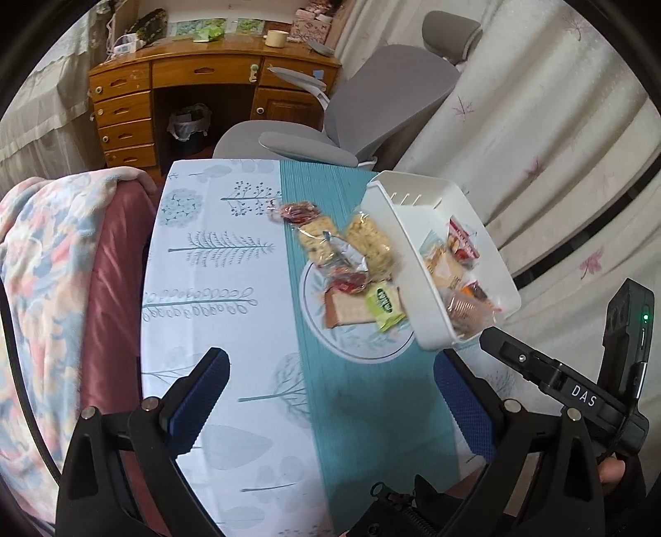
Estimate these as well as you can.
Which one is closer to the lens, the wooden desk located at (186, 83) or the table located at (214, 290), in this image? The table.
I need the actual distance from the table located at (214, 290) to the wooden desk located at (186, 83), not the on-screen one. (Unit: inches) Approximately 41.1 in.
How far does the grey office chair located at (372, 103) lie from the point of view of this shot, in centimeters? Approximately 62.2 cm.
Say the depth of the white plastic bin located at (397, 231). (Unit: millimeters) Approximately 382 mm.
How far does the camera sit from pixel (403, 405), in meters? Approximately 0.332 m.
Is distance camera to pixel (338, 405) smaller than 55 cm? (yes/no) Yes.
